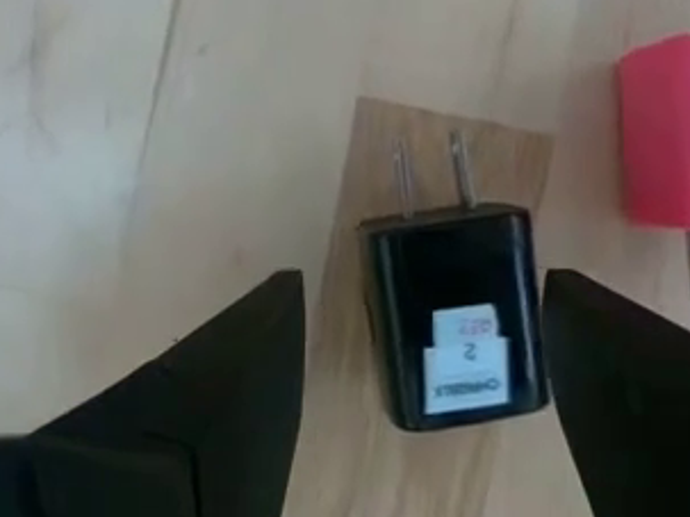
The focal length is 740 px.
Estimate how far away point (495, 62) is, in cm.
17.0
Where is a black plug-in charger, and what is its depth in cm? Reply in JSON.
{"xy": [447, 256], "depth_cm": 13.6}
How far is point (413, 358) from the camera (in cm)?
13.5
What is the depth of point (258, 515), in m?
0.078
